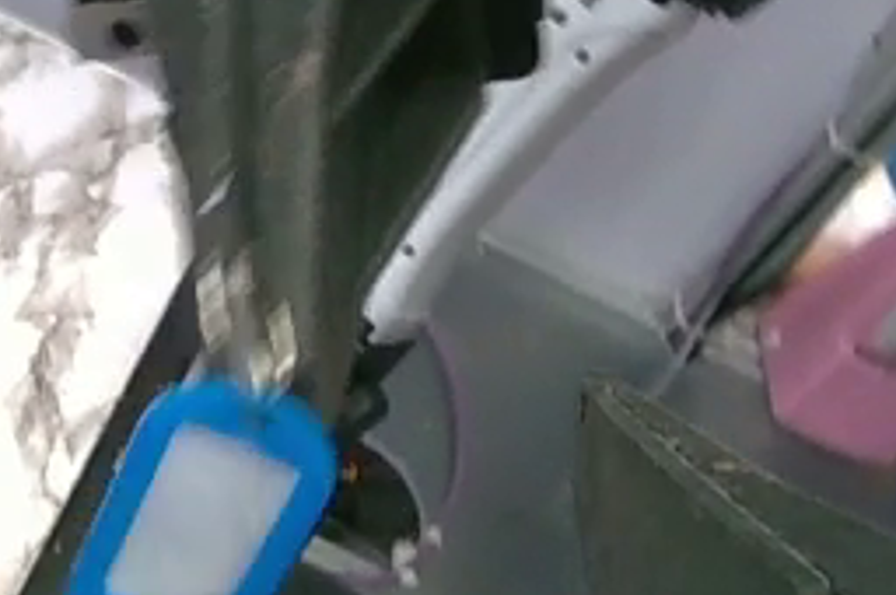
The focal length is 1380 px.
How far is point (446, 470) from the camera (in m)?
0.782
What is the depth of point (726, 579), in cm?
10.5
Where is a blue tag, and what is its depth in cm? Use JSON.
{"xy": [225, 474], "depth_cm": 15.2}
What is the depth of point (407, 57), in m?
0.204
